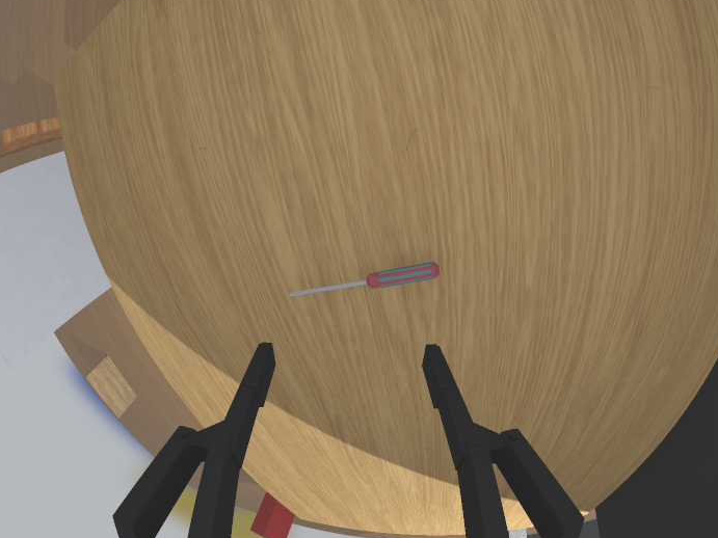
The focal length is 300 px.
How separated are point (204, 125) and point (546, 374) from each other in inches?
14.31

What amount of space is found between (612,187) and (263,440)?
520mm

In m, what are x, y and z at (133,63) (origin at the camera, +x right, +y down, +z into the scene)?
(-0.203, -0.184, 0.165)

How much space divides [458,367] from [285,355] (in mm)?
165

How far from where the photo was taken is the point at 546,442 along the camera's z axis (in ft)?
0.918

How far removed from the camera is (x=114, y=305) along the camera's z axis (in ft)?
4.814

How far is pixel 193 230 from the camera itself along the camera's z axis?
231 mm

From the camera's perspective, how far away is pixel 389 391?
273 millimetres

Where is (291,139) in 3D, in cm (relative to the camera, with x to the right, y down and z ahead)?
(-4.5, -8.6, 18.1)

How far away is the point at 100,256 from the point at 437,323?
412mm

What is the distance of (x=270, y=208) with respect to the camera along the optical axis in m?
0.207

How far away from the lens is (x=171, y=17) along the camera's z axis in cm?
14.3

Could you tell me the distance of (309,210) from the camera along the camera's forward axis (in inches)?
7.97

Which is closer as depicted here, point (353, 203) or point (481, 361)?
point (353, 203)

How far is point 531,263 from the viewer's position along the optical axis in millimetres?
186

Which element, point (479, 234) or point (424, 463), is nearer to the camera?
point (479, 234)

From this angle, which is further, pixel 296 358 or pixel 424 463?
pixel 424 463
